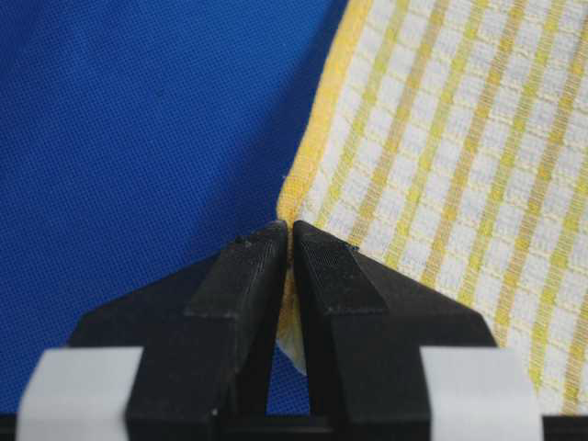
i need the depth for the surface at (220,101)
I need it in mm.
It's 196 mm away.

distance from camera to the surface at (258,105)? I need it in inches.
Approximately 7.7 in.

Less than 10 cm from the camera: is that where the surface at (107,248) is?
nope

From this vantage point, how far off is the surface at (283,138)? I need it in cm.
Its depth is about 19.3 cm.

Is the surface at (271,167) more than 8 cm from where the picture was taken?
yep

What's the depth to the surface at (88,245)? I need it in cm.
Roughly 19.1 cm from the viewpoint.

